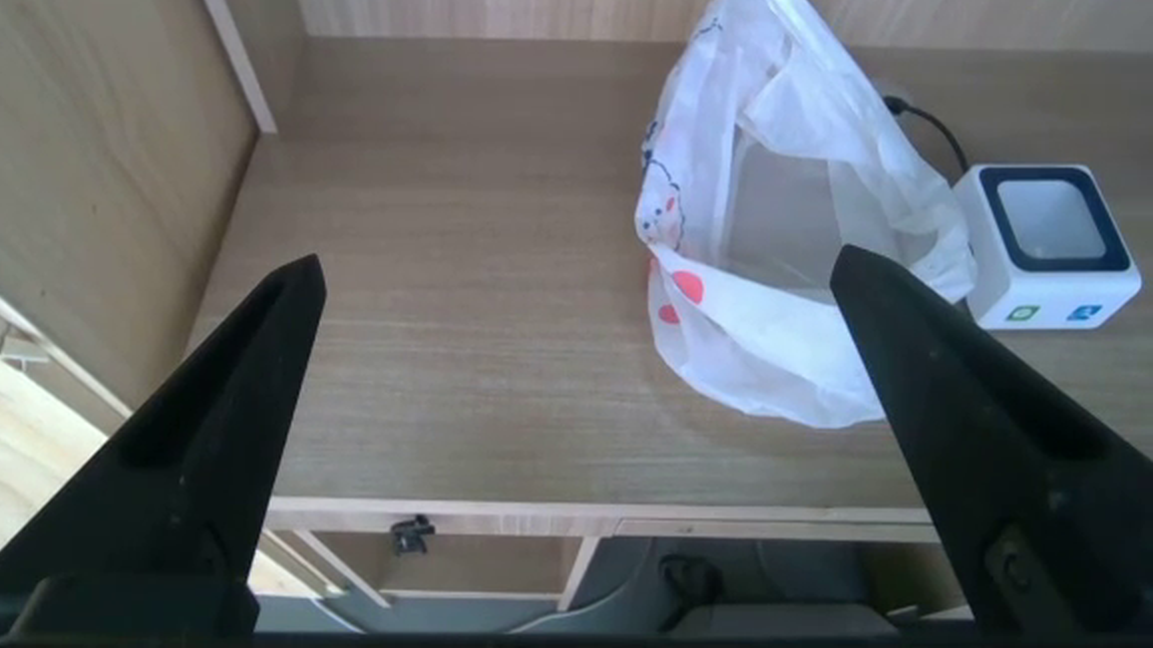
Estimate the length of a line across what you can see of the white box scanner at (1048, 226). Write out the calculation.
Actual size ~ 11.9 cm
Edge pixels: (1048, 166), (1048, 327)
Size in the image = 327 - 166 = 161 px
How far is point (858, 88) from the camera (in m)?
0.507
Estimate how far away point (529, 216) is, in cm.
54.1
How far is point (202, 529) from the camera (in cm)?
8.1
